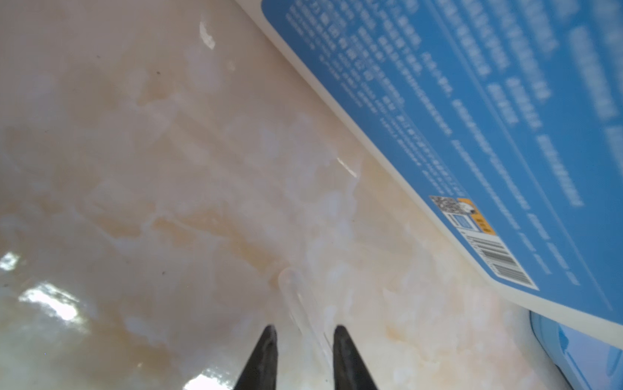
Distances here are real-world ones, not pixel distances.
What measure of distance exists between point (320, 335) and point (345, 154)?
8.4 cm

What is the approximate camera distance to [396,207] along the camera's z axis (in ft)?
0.47

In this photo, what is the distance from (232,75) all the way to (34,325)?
10.4 centimetres

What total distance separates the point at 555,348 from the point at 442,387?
119 millimetres

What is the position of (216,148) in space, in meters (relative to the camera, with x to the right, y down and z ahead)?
(-0.038, -0.017, 0.099)

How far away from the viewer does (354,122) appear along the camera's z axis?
0.350 feet

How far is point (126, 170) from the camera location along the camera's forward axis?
8.6 centimetres

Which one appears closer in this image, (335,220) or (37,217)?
(37,217)

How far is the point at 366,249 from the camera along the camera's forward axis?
13.4cm

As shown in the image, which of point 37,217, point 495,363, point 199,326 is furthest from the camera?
point 495,363

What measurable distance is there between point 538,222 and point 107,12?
15.9 cm

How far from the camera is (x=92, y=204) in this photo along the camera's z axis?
8.2cm

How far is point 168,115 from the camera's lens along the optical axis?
0.09 metres

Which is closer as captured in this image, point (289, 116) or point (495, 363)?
point (289, 116)

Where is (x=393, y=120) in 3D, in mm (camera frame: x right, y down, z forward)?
(29, -25, 90)

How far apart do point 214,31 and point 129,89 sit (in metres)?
0.04

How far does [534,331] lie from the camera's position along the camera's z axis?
210 millimetres

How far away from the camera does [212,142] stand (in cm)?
9.8

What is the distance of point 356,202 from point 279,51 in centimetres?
7.5

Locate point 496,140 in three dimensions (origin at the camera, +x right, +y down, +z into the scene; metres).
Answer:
(0.050, -0.014, 0.070)

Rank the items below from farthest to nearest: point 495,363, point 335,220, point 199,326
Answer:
1. point 495,363
2. point 335,220
3. point 199,326

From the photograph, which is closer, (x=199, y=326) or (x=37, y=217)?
(x=37, y=217)

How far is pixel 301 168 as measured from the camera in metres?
0.12
